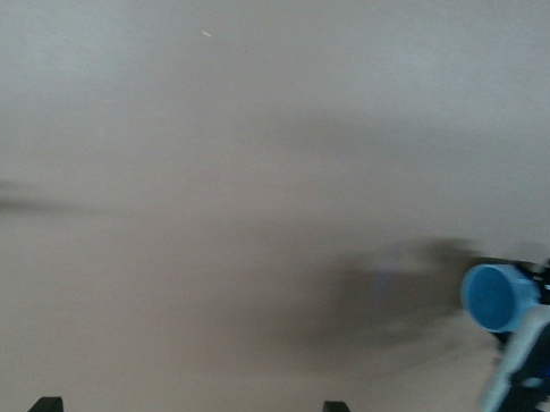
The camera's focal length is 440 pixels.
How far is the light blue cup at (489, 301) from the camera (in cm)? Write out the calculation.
Real size ~ 7.3 cm
Opposite edges: (475, 319), (517, 270)
Size in the image = sqrt((517 - 475)**2 + (319 - 270)**2) = 65 px
Distance from the camera = focal length * real size / size in the image = 440 * 7.3 / 65 = 49.4 cm
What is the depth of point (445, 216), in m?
0.520
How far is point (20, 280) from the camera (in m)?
0.525
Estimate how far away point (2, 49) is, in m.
0.430
